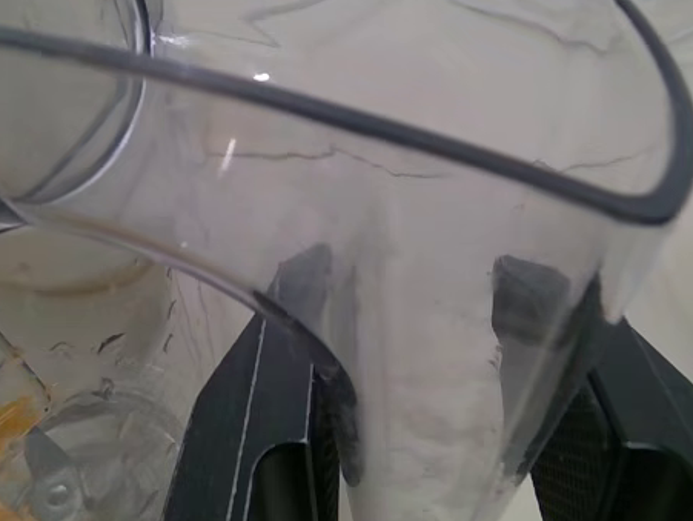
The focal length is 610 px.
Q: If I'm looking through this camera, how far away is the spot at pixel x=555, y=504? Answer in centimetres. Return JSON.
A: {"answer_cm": 7.4}
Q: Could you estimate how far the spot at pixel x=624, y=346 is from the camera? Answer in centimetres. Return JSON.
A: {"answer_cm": 7.3}
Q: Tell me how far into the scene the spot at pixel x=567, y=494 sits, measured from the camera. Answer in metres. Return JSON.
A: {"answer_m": 0.071}
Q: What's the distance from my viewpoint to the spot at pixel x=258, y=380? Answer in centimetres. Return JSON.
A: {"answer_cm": 6.8}
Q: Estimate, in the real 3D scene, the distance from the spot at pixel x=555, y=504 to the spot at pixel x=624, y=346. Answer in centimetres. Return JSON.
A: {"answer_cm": 2.0}
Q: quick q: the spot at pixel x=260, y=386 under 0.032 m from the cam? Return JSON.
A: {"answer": false}
